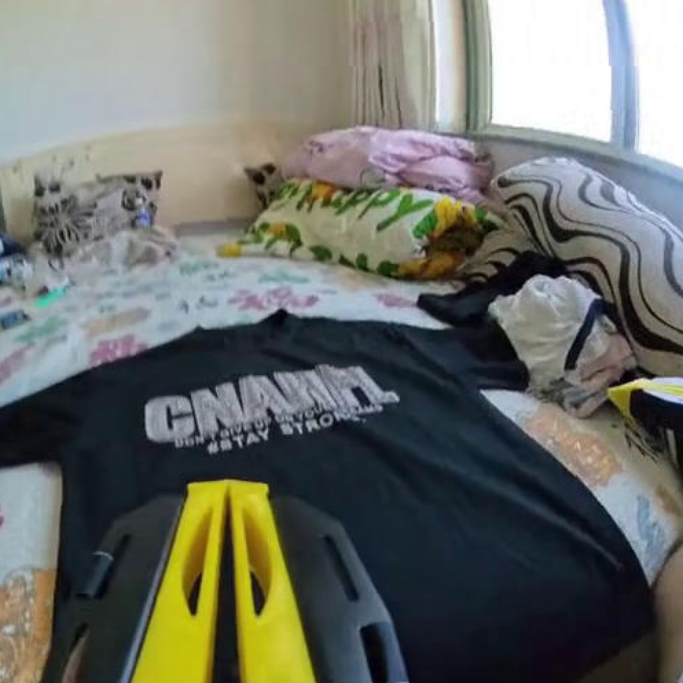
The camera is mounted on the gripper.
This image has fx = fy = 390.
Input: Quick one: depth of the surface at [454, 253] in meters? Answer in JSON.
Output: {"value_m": 1.66}
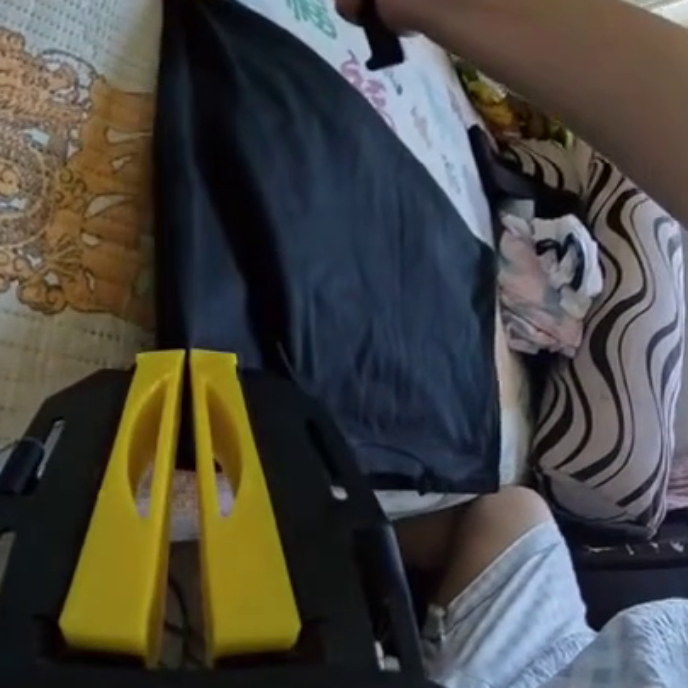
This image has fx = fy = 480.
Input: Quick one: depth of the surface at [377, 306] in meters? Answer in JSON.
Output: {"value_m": 0.52}
